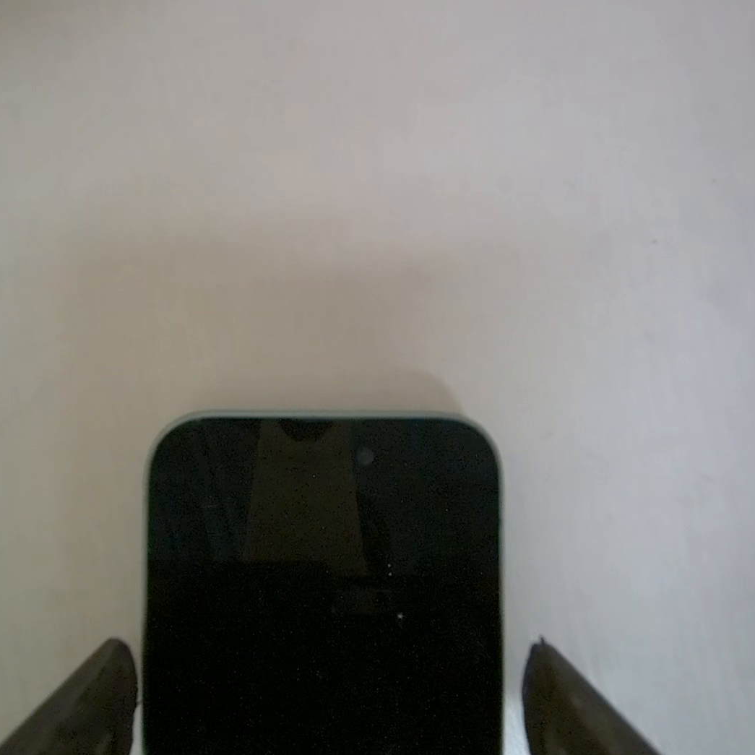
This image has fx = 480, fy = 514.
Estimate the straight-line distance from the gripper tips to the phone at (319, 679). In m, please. Approximately 0.006 m
